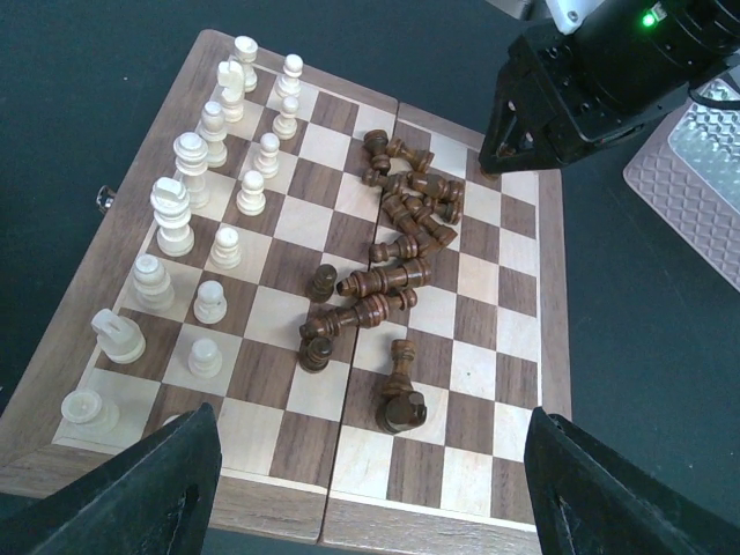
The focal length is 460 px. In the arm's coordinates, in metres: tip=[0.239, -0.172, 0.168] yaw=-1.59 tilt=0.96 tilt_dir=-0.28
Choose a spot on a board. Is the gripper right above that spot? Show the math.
Board: pixel (283, 415)
Spot straight below the gripper: (278, 474)
Error right in the picture ~ 0.000 m
Error up in the picture ~ 0.027 m
Picture right, in the arm's axes = (cos(yaw), sin(yaw)) = (cos(-1.59), sin(-1.59)) = (-0.019, -1.000)
Picture up, in the arm's axes = (-sin(yaw), cos(yaw)) = (1.000, -0.019)
Move = error right * picture right + error up * picture up = 0.000 * (-0.019, -1.000) + 0.027 * (1.000, -0.019) = (0.027, -0.001) m
Goal = tip + move = (0.239, -0.172) + (0.027, -0.001) = (0.266, -0.173) m
Length of the move = sqrt(0.027**2 + (-0.001)**2) = 0.027 m
Lined up (within 0.02 m)? 0.027 >= 0.02, so no
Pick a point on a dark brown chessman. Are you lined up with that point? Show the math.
Dark brown chessman: pixel (401, 411)
Spot straight below the gripper: (278, 474)
Error right in the picture ~ 0.051 m
Error up in the picture ~ 0.027 m
Picture right, in the arm's axes = (cos(yaw), sin(yaw)) = (cos(-1.59), sin(-1.59)) = (-0.019, -1.000)
Picture up, in the arm's axes = (-sin(yaw), cos(yaw)) = (1.000, -0.019)
Move = error right * picture right + error up * picture up = 0.051 * (-0.019, -1.000) + 0.027 * (1.000, -0.019) = (0.026, -0.052) m
Goal = tip + move = (0.239, -0.172) + (0.026, -0.052) = (0.265, -0.224) m
Length of the move = sqrt(0.026**2 + (-0.052)**2) = 0.058 m
Lined up (within 0.02 m)? 0.058 >= 0.02, so no
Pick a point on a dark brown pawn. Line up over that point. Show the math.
Dark brown pawn: pixel (420, 158)
Spot straight below the gripper: (278, 474)
Error right in the picture ~ 0.071 m
Error up in the picture ~ 0.192 m
Picture right, in the arm's axes = (cos(yaw), sin(yaw)) = (cos(-1.59), sin(-1.59)) = (-0.019, -1.000)
Picture up, in the arm's axes = (-sin(yaw), cos(yaw)) = (1.000, -0.019)
Move = error right * picture right + error up * picture up = 0.071 * (-0.019, -1.000) + 0.192 * (1.000, -0.019) = (0.191, -0.075) m
Goal = tip + move = (0.239, -0.172) + (0.191, -0.075) = (0.430, -0.247) m
Length of the move = sqrt(0.191**2 + (-0.075)**2) = 0.205 m
Lined up to begin with (within 0.02 m)? 0.205 >= 0.02, so no
